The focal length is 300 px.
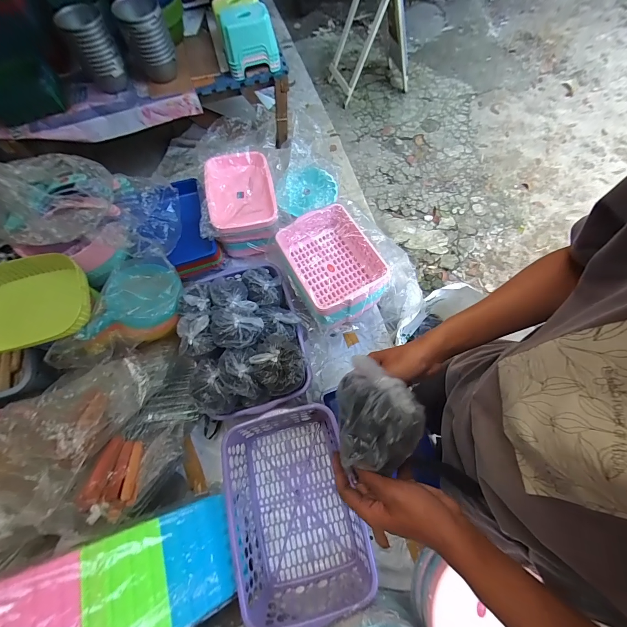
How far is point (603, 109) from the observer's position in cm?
187.9

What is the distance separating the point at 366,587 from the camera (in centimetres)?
72.1

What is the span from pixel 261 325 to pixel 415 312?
17.79 inches

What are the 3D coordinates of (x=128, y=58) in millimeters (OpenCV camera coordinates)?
(-783, -1076, 1256)

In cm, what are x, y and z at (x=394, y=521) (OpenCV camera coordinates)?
(8.7, 22.5, 32.1)

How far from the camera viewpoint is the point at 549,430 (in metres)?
0.280

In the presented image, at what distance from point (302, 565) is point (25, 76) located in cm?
212.3

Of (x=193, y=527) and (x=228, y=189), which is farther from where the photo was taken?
(x=228, y=189)

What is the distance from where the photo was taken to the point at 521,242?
1624mm

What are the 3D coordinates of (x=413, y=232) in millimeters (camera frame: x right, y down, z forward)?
(552, -448, 1645)

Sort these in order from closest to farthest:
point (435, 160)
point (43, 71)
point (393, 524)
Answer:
point (393, 524) → point (43, 71) → point (435, 160)

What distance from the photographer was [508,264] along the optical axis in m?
1.597

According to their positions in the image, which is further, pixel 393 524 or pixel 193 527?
pixel 193 527

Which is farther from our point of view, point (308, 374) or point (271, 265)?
point (271, 265)

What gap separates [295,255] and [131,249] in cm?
45.4

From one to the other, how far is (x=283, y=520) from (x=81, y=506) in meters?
0.486

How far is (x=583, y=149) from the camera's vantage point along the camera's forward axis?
1.792 metres

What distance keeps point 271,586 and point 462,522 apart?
70.3 centimetres

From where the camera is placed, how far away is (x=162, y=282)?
871 mm

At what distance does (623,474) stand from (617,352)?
0.300 ft

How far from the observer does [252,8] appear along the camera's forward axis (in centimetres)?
129.5

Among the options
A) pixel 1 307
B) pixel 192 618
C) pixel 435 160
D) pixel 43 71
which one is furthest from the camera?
pixel 435 160

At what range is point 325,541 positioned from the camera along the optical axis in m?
0.804
